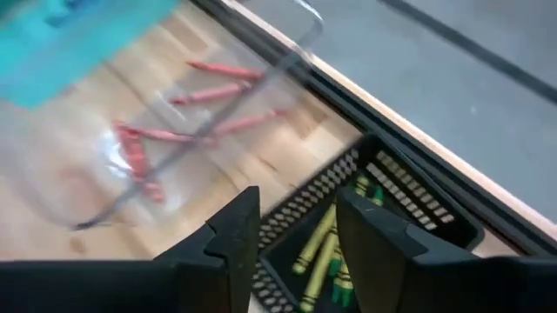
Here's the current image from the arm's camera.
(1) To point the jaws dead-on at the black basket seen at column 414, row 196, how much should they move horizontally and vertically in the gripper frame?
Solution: right 10.5 cm, down 6.0 cm
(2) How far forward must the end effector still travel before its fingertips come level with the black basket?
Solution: approx. 11.1 cm
